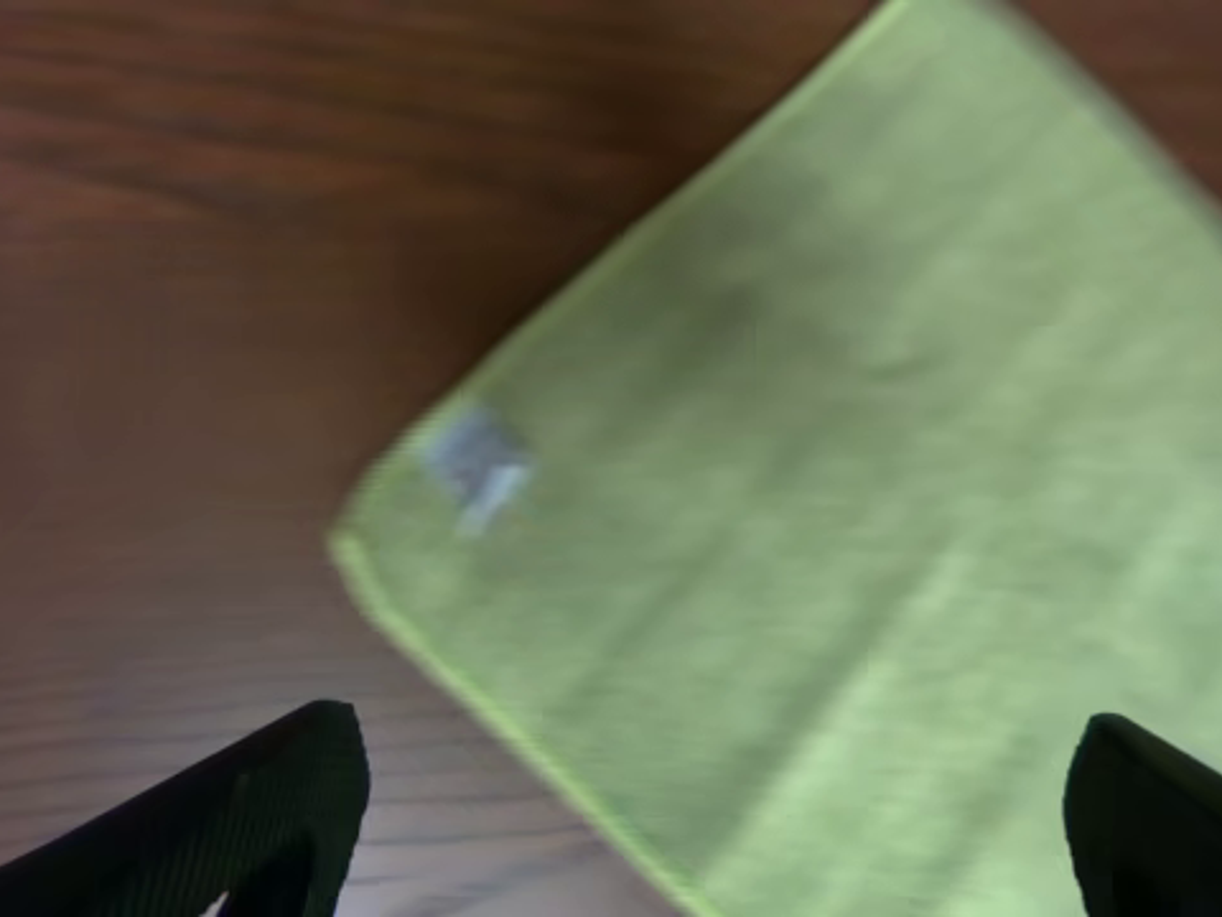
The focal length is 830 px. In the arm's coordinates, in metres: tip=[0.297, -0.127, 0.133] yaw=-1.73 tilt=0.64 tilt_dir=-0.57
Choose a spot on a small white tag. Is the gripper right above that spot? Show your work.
Small white tag: pixel (477, 469)
Where the gripper would land: (560, 640)
Offset right in the picture ≈ -0.025 m
Offset up in the picture ≈ 0.047 m
Picture right, in the arm's axes = (cos(yaw), sin(yaw)) = (cos(-1.73), sin(-1.73)) = (-0.159, -0.987)
Picture up, in the arm's axes = (-sin(yaw), cos(yaw)) = (0.987, -0.159)
Move = offset right * picture right + offset up * picture up = -0.025 * (-0.159, -0.987) + 0.047 * (0.987, -0.159) = (0.050, 0.017) m
New position = tip + move = (0.297, -0.127) + (0.050, 0.017) = (0.347, -0.110) m
Distance to move = sqrt(0.050^2 + 0.017^2) = 0.053 m
Lined up (within 0.02 m)? 0.053 >= 0.02, so no
